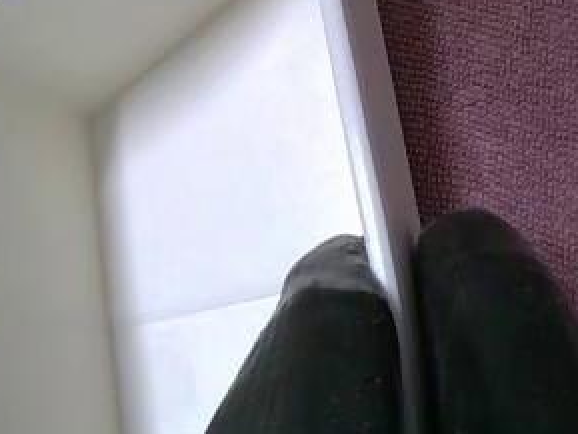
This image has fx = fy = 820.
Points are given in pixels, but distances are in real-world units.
The segment joining the point at x=515, y=41 and the point at x=373, y=275 has a length of 2 inches.
In camera coordinates, the point at x=423, y=293 has a depth of 3 inches.
Relative to the camera, the point at x=63, y=153 is deeper than the point at x=373, y=275 by 2 inches.
From the viewpoint of this photo, the point at x=361, y=291 is 3 inches away.
Seen from the camera, the point at x=155, y=369 lies at a depth of 5 inches.
As far as I can tell, the point at x=515, y=41 is 4 inches from the camera.
The distance separating the point at x=361, y=291 and the point at x=63, y=153 is roughly 3 inches.
